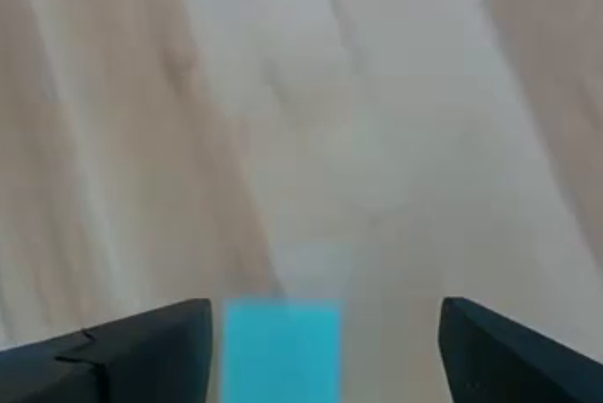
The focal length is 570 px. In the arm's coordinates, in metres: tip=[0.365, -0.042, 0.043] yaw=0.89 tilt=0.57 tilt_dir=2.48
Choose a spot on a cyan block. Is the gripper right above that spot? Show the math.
Cyan block: pixel (281, 358)
Spot straight below the gripper: (315, 332)
Error right in the picture ≈ -0.009 m
Error up in the picture ≈ -0.006 m
Picture right, in the arm's axes = (cos(yaw), sin(yaw)) = (cos(0.89), sin(0.89)) = (0.629, 0.777)
Picture up, in the arm's axes = (-sin(yaw), cos(yaw)) = (-0.777, 0.629)
Move = error right × picture right + error up × picture up = -0.009 × (0.629, 0.777) + (-0.006) × (-0.777, 0.629) = (-0.001, -0.011) m
Goal = tip + move = (0.365, -0.042) + (-0.001, -0.011) = (0.364, -0.053) m
Distance to move = √((-0.001)² + (-0.011)²) = 0.011 m
Lined up (within 0.02 m)? 0.011 < 0.02, so yes
